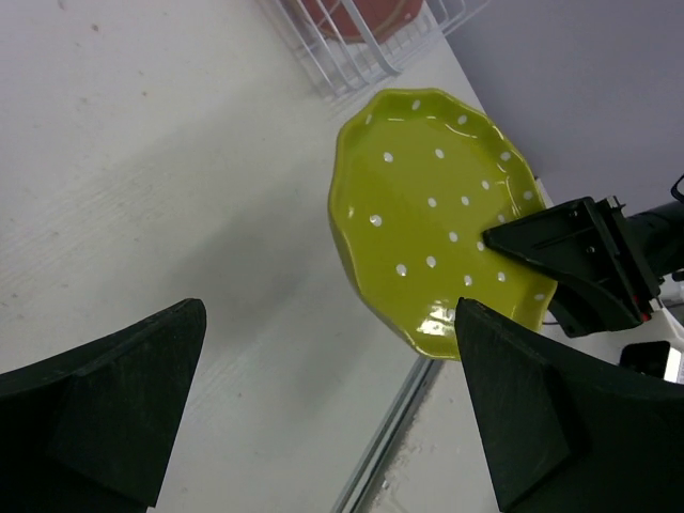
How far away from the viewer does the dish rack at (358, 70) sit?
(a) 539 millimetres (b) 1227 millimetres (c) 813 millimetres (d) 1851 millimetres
(a)
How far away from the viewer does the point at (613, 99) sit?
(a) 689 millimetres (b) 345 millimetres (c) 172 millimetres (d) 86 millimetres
(a)
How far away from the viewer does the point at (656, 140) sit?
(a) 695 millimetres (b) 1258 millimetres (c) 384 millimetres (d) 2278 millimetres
(a)
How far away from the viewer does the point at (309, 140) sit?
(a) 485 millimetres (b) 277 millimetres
(a)
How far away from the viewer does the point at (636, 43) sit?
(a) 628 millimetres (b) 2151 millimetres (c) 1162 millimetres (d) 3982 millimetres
(a)
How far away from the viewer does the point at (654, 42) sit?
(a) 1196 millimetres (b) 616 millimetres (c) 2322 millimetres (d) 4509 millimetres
(b)
